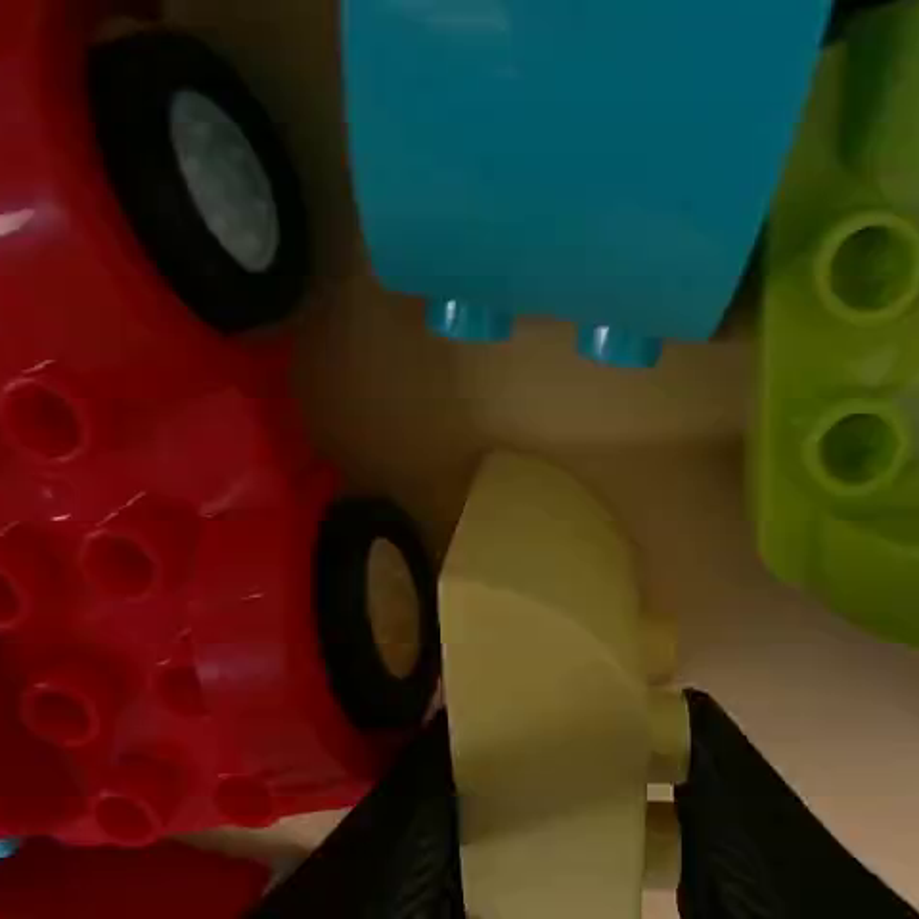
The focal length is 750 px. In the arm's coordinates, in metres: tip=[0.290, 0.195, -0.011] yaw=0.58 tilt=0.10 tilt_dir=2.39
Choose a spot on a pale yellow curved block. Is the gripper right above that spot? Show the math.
Pale yellow curved block: pixel (546, 749)
Spot straight below the gripper: (575, 738)
Error right in the picture ≈ -0.002 m
Error up in the picture ≈ 0.013 m
Picture right, in the arm's axes = (cos(yaw), sin(yaw)) = (cos(0.58), sin(0.58)) = (0.836, 0.548)
Picture up, in the arm's axes = (-sin(yaw), cos(yaw)) = (-0.548, 0.836)
Move = error right × picture right + error up × picture up = -0.002 × (0.836, 0.548) + 0.013 × (-0.548, 0.836) = (-0.009, 0.010) m
Target = tip + move = (0.290, 0.195) + (-0.009, 0.010) = (0.281, 0.205) m
Length of the move = √((-0.009)² + 0.010²) = 0.013 m
Lined up (within 0.02 m)? 0.013 < 0.02, so yes
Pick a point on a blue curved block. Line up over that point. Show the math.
Blue curved block: pixel (575, 154)
Spot straight below the gripper: (575, 738)
Error right in the picture ≈ 0.002 m
Error up in the picture ≈ 0.068 m
Picture right, in the arm's axes = (cos(yaw), sin(yaw)) = (cos(0.58), sin(0.58)) = (0.836, 0.548)
Picture up, in the arm's axes = (-sin(yaw), cos(yaw)) = (-0.548, 0.836)
Move = error right × picture right + error up × picture up = 0.002 × (0.836, 0.548) + 0.068 × (-0.548, 0.836) = (-0.036, 0.058) m
Target = tip + move = (0.290, 0.195) + (-0.036, 0.058) = (0.254, 0.253) m
Length of the move = √((-0.036)² + 0.058²) = 0.068 m
Lined up to begin with (within 0.02 m)? 0.068 ≥ 0.02, so no
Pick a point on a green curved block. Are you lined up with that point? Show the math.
Green curved block: pixel (862, 544)
Spot straight below the gripper: (575, 738)
Error right in the picture ≈ 0.028 m
Error up in the picture ≈ 0.034 m
Picture right, in the arm's axes = (cos(yaw), sin(yaw)) = (cos(0.58), sin(0.58)) = (0.836, 0.548)
Picture up, in the arm's axes = (-sin(yaw), cos(yaw)) = (-0.548, 0.836)
Move = error right × picture right + error up × picture up = 0.028 × (0.836, 0.548) + 0.034 × (-0.548, 0.836) = (0.005, 0.044) m
Target = tip + move = (0.290, 0.195) + (0.005, 0.044) = (0.295, 0.239) m
Length of the move = √(0.005² + 0.044²) = 0.044 m
Lined up (within 0.02 m)? 0.044 ≥ 0.02, so no
